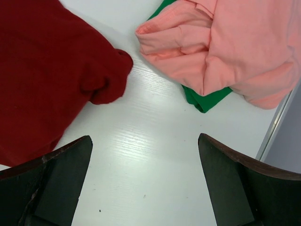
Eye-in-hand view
Which one is less deep in the scene, pixel <136, 169> or the salmon pink t-shirt near <235, 47>? Answer in a sentence.
Of pixel <136, 169> and the salmon pink t-shirt near <235, 47>, the shallower in depth is the salmon pink t-shirt near <235, 47>.
In this picture, how far from the camera is pixel <98, 130> in centimetres? Tell me briefly.
The distance between the lens and pixel <98, 130> is 29.7 cm.
is pixel <188, 58> nearer to camera compared to pixel <98, 117>
Yes or no?
yes
Depth reading at pixel <144, 50> in centimetres? Tell me briefly.
The camera sees pixel <144, 50> at a depth of 24.2 cm.
